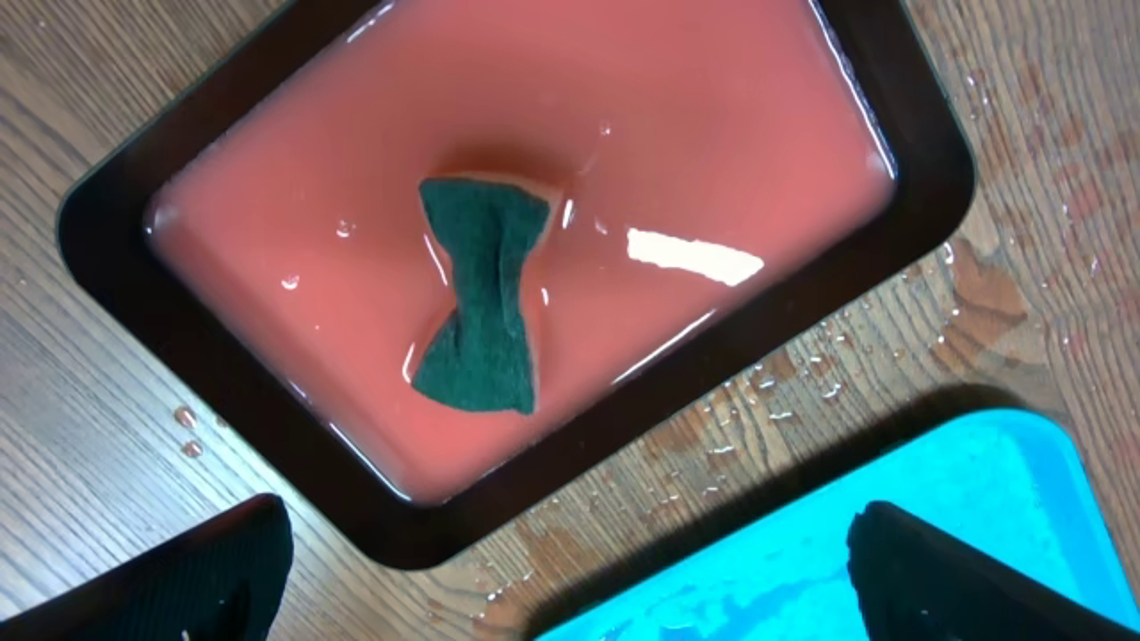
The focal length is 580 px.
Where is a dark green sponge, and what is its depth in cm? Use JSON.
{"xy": [488, 216], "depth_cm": 20.2}
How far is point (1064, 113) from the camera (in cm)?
22.9
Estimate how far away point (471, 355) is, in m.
0.221
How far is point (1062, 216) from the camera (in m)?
0.243
